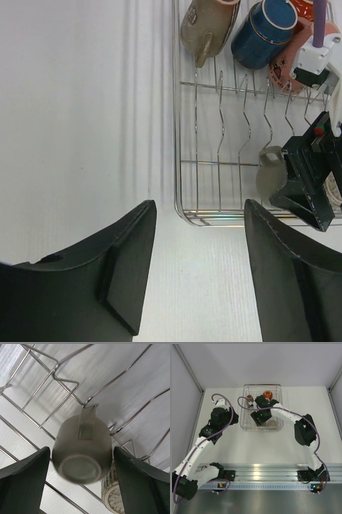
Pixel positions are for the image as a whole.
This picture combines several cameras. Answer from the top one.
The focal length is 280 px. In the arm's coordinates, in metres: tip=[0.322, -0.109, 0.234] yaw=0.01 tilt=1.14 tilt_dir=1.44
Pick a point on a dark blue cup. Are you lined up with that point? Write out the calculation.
Dark blue cup: at (263, 32)
Going straight down, the gripper lands at: (151, 228)
Offset right in the image ≈ 0.115 m
Offset up in the image ≈ 0.234 m
Image right, in the arm's axes = (cos(yaw), sin(yaw)) = (cos(0.01), sin(0.01)) = (1.000, 0.010)
Image up, in the arm's axes = (-sin(yaw), cos(yaw)) = (-0.010, 1.000)
Move = offset right · image right + offset up · image up = 0.115 · (1.000, 0.010) + 0.234 · (-0.010, 1.000) = (0.113, 0.235) m
Goal = tip + move = (0.322, -0.109) + (0.113, 0.235) = (0.435, 0.126) m
Length of the move = √(0.113² + 0.235²) = 0.261 m
Lined up (within 0.02 m)? 0.261 ≥ 0.02, so no
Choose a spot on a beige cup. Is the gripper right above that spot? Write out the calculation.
Beige cup: at (204, 21)
Going straight down, the gripper lands at: (151, 228)
Offset right in the image ≈ 0.041 m
Offset up in the image ≈ 0.240 m
Image right, in the arm's axes = (cos(yaw), sin(yaw)) = (cos(0.01), sin(0.01)) = (1.000, 0.010)
Image up, in the arm's axes = (-sin(yaw), cos(yaw)) = (-0.010, 1.000)
Move = offset right · image right + offset up · image up = 0.041 · (1.000, 0.010) + 0.240 · (-0.010, 1.000) = (0.039, 0.240) m
Goal = tip + move = (0.322, -0.109) + (0.039, 0.240) = (0.361, 0.131) m
Length of the move = √(0.039² + 0.240²) = 0.243 m
Lined up (within 0.02 m)? 0.243 ≥ 0.02, so no
